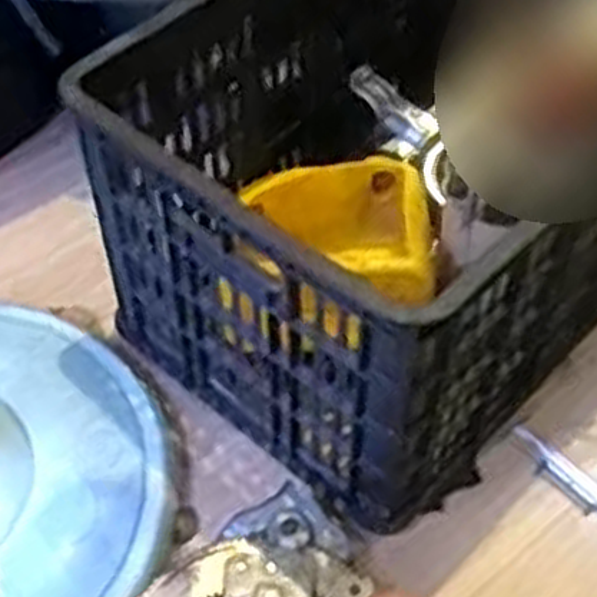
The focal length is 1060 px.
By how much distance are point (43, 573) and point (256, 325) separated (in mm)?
242

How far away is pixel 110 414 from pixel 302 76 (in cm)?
36.1

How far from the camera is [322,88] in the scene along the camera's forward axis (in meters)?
1.015

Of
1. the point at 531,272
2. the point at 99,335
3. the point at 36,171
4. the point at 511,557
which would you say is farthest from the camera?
the point at 36,171

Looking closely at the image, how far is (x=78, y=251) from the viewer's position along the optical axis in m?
1.017

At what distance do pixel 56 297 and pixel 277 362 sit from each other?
30.6cm

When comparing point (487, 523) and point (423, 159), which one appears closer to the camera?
point (487, 523)

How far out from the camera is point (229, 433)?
880mm

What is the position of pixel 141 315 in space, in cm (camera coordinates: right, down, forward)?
(-13.5, 1.5, 91.1)

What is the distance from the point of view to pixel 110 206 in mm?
814

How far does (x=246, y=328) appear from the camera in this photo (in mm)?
806

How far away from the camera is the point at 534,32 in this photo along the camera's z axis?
2.626ft

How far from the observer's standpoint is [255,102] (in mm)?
957

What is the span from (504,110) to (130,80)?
0.940 feet

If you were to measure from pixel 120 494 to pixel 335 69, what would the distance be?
45.3cm

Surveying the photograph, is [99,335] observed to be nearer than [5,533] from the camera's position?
No

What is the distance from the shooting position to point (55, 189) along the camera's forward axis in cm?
108.4

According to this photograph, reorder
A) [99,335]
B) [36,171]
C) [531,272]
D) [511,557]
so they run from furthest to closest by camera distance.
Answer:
[36,171]
[99,335]
[511,557]
[531,272]

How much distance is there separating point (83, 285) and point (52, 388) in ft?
0.492

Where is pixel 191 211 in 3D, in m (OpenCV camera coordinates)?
(-0.074, -0.061, 0.736)

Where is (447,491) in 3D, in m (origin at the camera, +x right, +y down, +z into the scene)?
(0.120, 0.155, 0.857)

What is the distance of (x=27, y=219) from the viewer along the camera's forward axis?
3.371 ft

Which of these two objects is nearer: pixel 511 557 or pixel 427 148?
pixel 511 557
